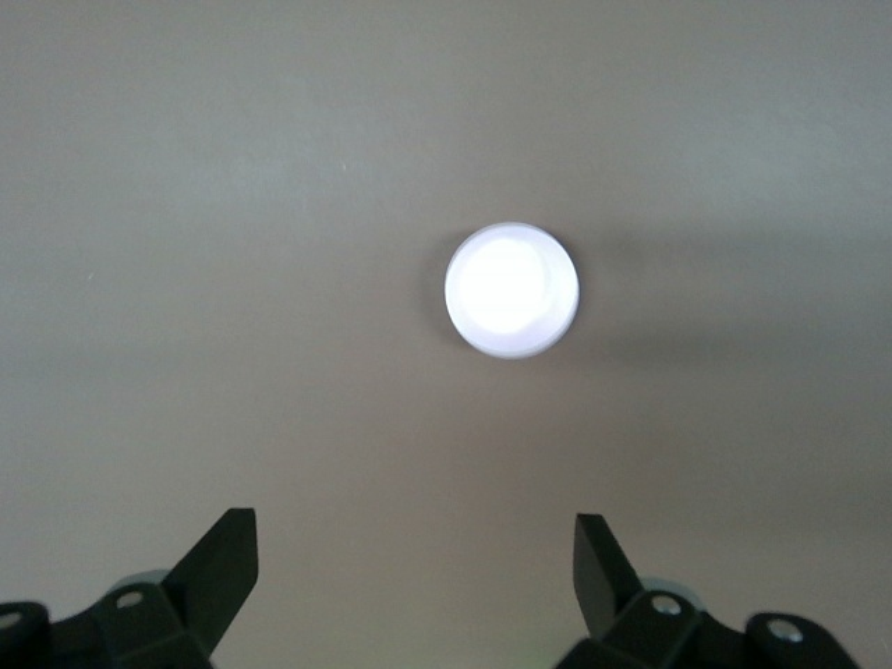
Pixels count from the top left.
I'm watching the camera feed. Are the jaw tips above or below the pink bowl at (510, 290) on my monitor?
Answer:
below
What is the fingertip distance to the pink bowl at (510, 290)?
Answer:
approx 377 mm
